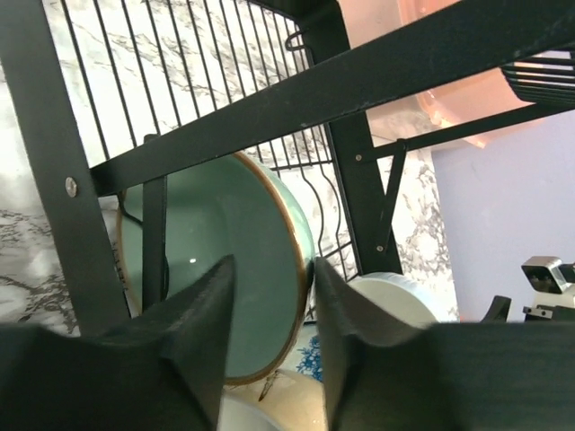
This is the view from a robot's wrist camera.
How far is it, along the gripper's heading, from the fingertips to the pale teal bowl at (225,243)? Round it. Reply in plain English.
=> The gripper's remaining advance to be level with the pale teal bowl at (225,243) is 3 centimeters.
